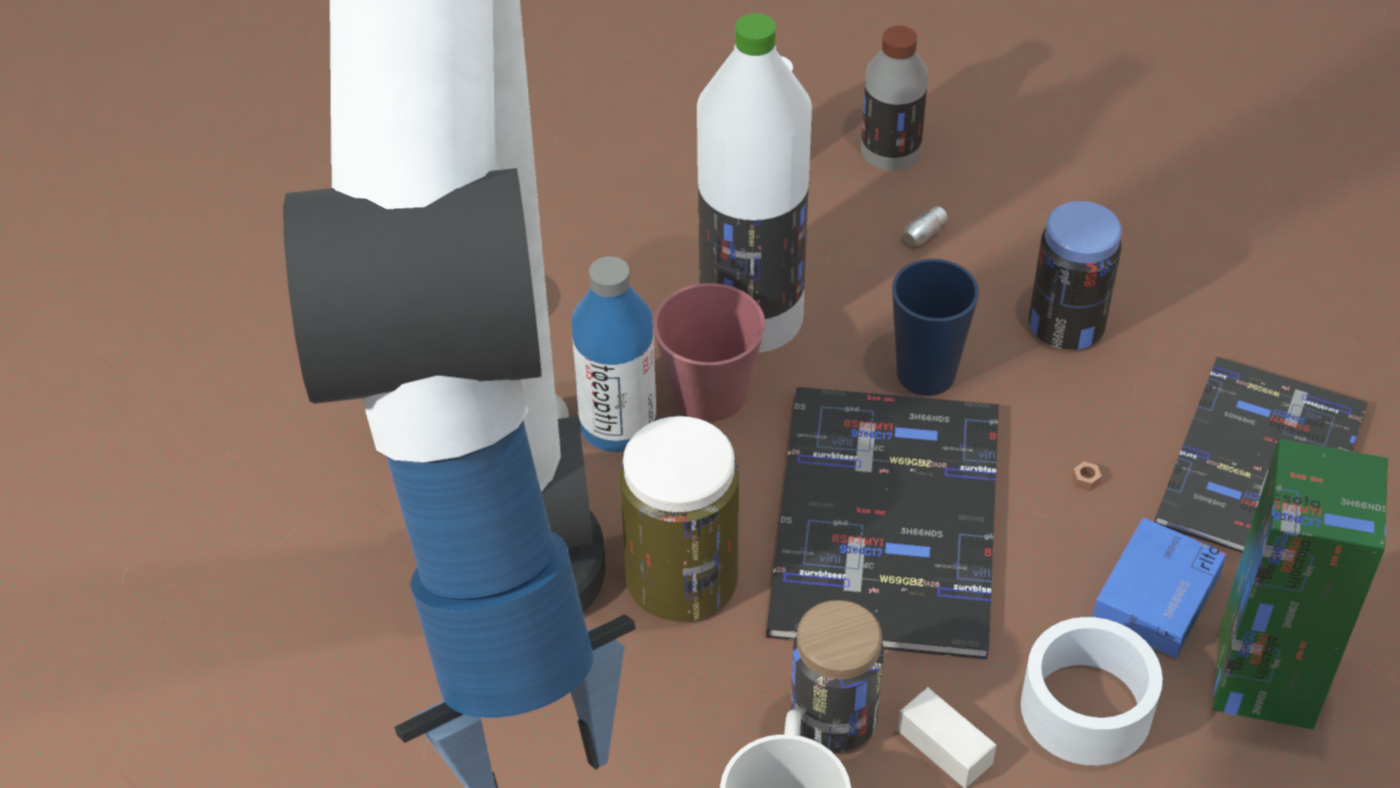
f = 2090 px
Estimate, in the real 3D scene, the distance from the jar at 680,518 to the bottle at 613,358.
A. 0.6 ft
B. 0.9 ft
A
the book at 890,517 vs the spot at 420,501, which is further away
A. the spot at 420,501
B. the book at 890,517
B
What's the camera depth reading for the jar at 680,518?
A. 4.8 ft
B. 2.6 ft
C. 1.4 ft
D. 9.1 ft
A
